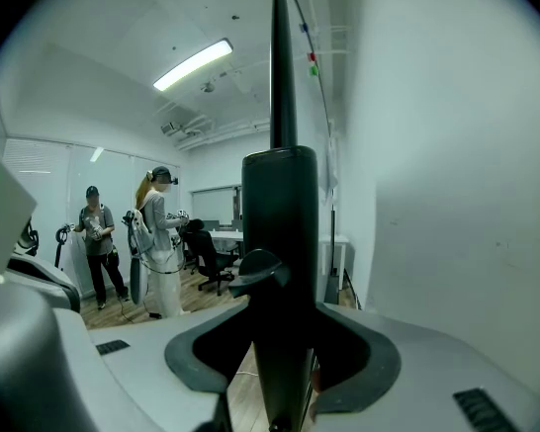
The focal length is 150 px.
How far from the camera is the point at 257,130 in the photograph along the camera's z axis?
2931 mm

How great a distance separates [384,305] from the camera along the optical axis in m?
0.79

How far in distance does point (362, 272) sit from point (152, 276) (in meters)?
2.20

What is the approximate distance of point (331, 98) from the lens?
8.614 ft

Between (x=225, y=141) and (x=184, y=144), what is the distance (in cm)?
104.5

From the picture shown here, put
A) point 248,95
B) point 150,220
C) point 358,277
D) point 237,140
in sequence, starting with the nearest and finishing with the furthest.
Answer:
point 150,220
point 358,277
point 248,95
point 237,140

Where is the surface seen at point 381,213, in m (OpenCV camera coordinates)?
(0.912, -0.038, 1.046)

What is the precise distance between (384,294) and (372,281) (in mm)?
303

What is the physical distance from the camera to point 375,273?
107.1 centimetres

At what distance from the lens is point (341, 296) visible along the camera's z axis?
1.71 metres

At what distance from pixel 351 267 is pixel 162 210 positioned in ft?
8.00

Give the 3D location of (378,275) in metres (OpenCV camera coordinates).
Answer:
(0.904, 0.487, 1.009)

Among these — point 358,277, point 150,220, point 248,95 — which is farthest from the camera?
point 248,95

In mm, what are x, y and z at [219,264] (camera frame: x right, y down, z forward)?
(-716, 666, 1970)

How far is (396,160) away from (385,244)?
0.62 meters

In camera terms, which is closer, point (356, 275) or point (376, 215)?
point (376, 215)

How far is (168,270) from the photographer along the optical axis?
1179 mm

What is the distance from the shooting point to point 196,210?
12.241ft

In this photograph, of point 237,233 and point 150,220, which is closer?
point 150,220

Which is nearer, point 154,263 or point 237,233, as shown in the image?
point 154,263

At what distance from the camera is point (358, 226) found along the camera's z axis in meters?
1.75

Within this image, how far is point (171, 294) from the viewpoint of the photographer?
1205mm

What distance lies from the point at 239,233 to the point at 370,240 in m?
2.26
